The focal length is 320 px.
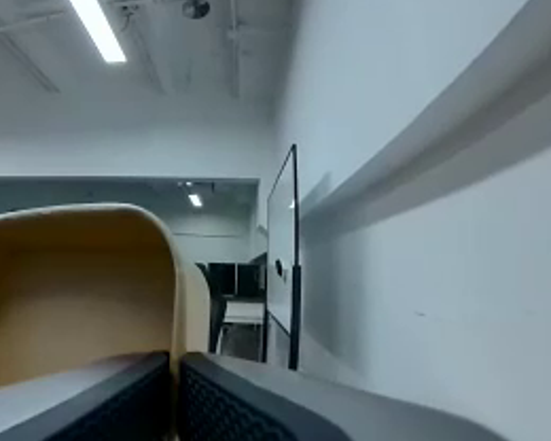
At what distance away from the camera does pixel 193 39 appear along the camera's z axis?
272.4 cm

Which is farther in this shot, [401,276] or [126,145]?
[126,145]

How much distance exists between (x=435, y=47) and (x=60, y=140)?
392.9 centimetres

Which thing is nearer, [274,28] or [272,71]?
[274,28]

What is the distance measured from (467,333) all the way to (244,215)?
19.891 feet

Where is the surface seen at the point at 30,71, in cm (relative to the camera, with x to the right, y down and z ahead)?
(-269.7, -169.7, 264.5)

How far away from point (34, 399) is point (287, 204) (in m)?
1.635

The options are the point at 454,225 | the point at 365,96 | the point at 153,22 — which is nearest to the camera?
the point at 454,225

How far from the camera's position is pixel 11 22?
6.688ft

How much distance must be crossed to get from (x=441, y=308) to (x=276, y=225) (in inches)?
52.02

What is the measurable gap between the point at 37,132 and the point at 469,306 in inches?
171.57

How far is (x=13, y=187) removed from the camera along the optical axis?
4.458 m

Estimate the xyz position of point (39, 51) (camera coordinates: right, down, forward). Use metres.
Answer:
(-2.485, -1.843, 2.522)

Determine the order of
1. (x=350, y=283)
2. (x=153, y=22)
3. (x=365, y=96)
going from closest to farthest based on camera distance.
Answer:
(x=365, y=96) < (x=350, y=283) < (x=153, y=22)

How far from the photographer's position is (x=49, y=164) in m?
3.124

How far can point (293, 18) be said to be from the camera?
7.468 feet

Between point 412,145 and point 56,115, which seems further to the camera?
point 56,115

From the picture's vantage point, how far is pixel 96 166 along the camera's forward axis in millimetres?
3240

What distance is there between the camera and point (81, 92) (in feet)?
10.894

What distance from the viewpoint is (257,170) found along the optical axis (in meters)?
3.585

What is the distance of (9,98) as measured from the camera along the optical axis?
3092 millimetres

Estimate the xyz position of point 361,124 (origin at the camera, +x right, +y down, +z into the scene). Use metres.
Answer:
(0.319, -0.341, 1.149)

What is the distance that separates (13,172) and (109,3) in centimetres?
258.7
